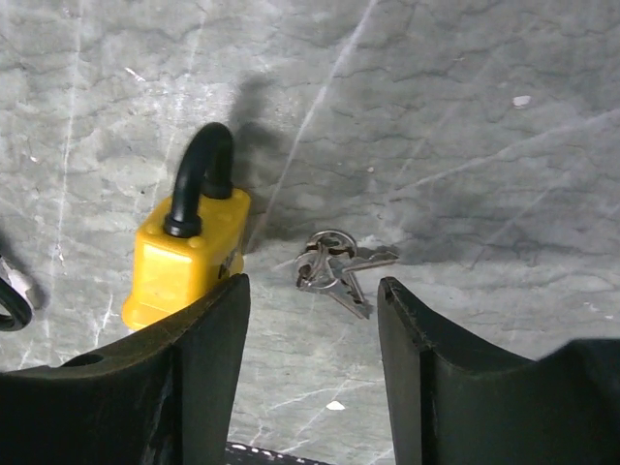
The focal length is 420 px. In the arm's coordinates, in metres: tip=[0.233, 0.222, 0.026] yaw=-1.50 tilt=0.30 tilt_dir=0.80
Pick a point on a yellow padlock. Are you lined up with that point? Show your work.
Yellow padlock: at (190, 232)
Where the gripper would land: (324, 252)
Gap right in the picture ≈ -0.030 m
Gap up in the picture ≈ 0.033 m
Picture right, in the arm's axes = (cos(yaw), sin(yaw)) = (cos(-1.50), sin(-1.50)) = (0.071, -0.997)
Picture up, in the arm's axes = (-sin(yaw), cos(yaw)) = (0.997, 0.071)
Move = gap right · picture right + gap up · picture up = -0.030 · (0.071, -0.997) + 0.033 · (0.997, 0.071) = (0.031, 0.032) m
New position = tip + move = (0.233, 0.222) + (0.031, 0.032) = (0.264, 0.254) m
Length of the move = √(0.031² + 0.032²) = 0.045 m
Lined up (within 0.02 m)? 0.045 ≥ 0.02, so no
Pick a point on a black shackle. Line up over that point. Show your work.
Black shackle: at (201, 174)
Where the gripper would land: (324, 252)
Gap right in the picture ≈ -0.028 m
Gap up in the picture ≈ 0.047 m
Picture right, in the arm's axes = (cos(yaw), sin(yaw)) = (cos(-1.50), sin(-1.50)) = (0.071, -0.997)
Picture up, in the arm's axes = (-sin(yaw), cos(yaw)) = (0.997, 0.071)
Move = gap right · picture right + gap up · picture up = -0.028 · (0.071, -0.997) + 0.047 · (0.997, 0.071) = (0.045, 0.031) m
New position = tip + move = (0.233, 0.222) + (0.045, 0.031) = (0.278, 0.253) m
Length of the move = √(0.045² + 0.031²) = 0.055 m
Lined up already (within 0.02 m)? 0.055 ≥ 0.02, so no
